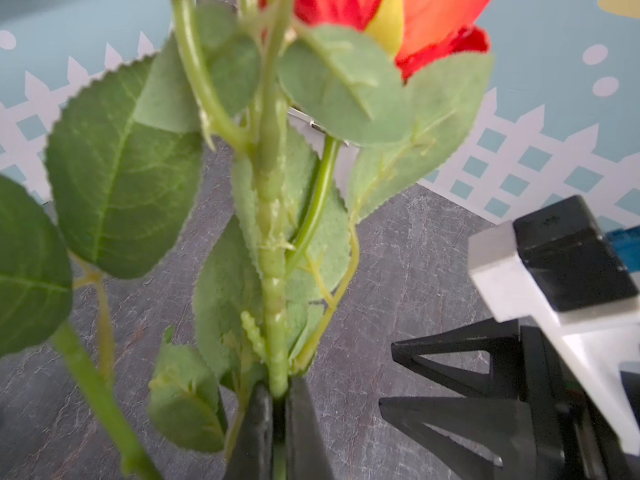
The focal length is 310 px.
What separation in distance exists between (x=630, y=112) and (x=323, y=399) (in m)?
0.464

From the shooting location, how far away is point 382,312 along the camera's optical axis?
16.22 inches

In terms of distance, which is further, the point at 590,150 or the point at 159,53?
the point at 590,150

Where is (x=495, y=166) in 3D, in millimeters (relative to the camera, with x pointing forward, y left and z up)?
(526, -269, 109)

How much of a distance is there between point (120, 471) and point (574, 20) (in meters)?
0.646

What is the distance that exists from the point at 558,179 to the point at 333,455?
45.9 cm

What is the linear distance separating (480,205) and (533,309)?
1.575 ft

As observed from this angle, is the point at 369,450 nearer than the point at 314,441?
No

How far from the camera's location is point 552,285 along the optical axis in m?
0.139

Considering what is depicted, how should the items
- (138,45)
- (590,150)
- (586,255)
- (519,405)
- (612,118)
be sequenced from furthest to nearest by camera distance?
(138,45)
(590,150)
(612,118)
(519,405)
(586,255)

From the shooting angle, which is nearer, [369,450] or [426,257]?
[369,450]

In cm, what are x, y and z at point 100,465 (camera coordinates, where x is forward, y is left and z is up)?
(27.8, 20.7, -19.9)

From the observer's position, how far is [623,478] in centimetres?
14.2

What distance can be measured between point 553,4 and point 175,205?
0.494 metres

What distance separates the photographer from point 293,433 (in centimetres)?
7.3

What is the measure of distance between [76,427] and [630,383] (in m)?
0.418

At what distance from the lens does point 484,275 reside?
148mm

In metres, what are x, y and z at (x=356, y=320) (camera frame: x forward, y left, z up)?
(0.401, -0.043, -0.092)

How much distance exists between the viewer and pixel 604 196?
18.57 inches

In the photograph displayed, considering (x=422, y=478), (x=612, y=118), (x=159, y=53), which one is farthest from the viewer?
(x=612, y=118)

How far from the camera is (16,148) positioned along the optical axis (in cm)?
39.9

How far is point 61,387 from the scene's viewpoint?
30.7 centimetres

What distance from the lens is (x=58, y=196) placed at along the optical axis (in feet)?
0.196
